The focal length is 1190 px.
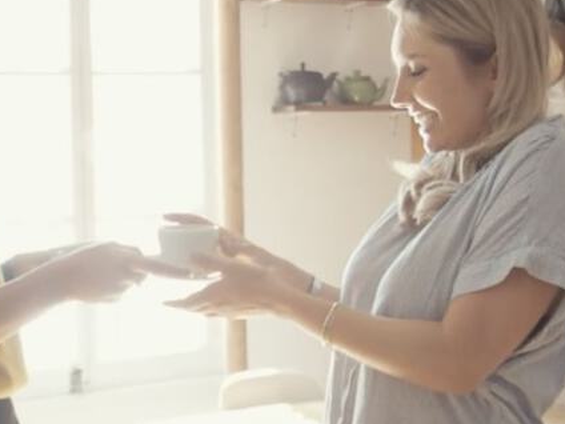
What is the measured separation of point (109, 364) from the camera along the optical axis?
12.4 feet

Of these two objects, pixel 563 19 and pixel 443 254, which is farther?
pixel 563 19

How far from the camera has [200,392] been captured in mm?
3918

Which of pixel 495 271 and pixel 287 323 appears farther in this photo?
pixel 287 323

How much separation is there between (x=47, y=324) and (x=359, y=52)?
144 cm

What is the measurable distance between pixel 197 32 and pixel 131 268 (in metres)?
2.46

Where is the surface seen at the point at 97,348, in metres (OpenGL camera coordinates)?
(-0.58, -0.43, -3.75)

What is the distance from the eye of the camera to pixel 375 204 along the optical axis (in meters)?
4.27

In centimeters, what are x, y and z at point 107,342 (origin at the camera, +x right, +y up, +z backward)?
(-55, -41, -377)

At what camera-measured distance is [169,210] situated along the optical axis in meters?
3.90

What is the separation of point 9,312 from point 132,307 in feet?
7.76

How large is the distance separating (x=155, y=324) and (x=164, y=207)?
0.38 m

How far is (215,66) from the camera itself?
3.93 meters

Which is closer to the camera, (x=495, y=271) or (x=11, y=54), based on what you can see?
(x=495, y=271)

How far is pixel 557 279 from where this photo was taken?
147 centimetres

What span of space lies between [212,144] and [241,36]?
0.37 metres

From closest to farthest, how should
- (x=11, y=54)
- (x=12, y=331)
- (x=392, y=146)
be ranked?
(x=12, y=331) < (x=11, y=54) < (x=392, y=146)

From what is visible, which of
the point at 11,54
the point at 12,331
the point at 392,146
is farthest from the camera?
the point at 392,146

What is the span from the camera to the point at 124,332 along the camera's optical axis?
3.80m

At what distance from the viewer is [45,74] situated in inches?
144

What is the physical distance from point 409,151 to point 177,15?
40.0 inches

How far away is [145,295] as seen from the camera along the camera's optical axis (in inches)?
151

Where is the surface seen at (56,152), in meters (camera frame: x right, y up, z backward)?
(-0.70, 0.18, -3.68)
